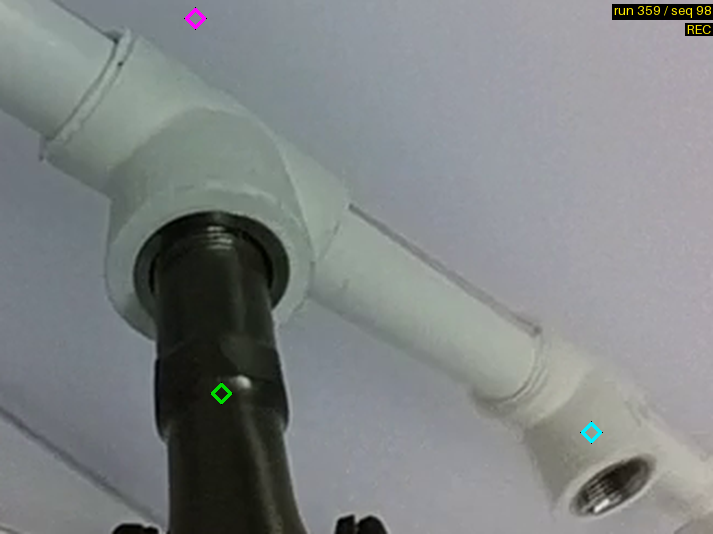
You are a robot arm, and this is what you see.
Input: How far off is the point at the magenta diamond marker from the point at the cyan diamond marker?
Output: 417 millimetres
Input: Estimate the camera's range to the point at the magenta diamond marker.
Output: 515 millimetres
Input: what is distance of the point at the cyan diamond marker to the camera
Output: 228 millimetres
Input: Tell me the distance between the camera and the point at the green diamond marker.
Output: 95 millimetres
